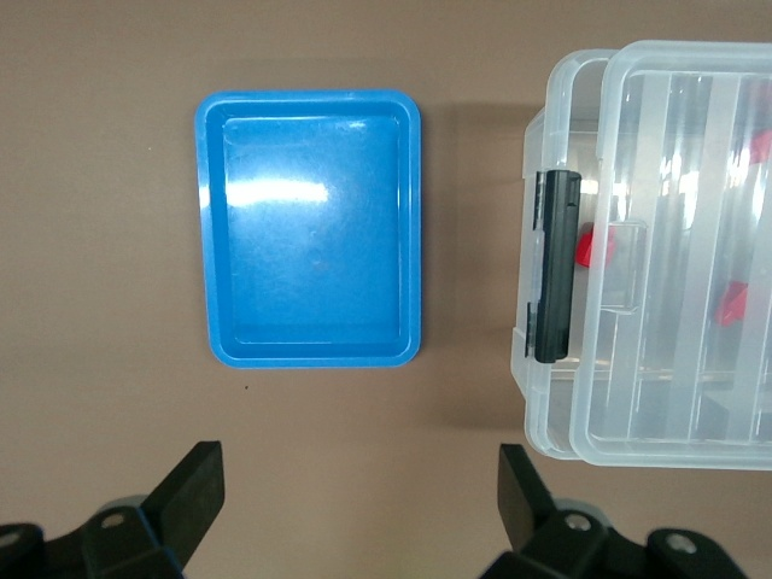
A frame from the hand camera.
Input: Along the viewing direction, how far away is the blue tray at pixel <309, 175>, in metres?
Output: 0.577
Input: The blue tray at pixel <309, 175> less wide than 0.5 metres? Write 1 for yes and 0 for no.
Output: 1
